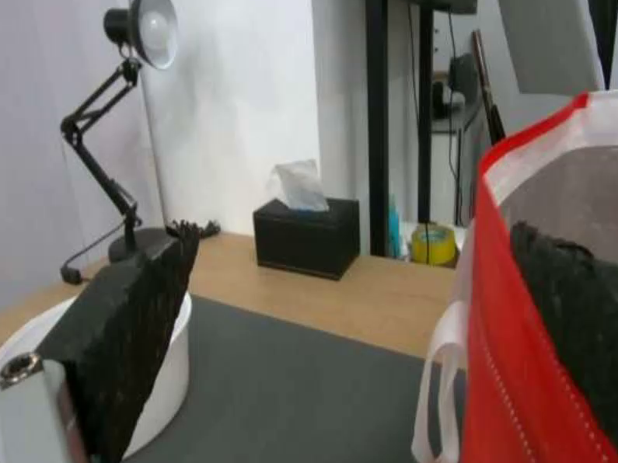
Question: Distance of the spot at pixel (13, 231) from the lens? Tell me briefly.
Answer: 1.100 metres or so.

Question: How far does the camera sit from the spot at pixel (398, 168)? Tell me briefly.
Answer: Approximately 1.350 metres.

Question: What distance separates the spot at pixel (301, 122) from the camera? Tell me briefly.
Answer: Looks like 0.865 metres.

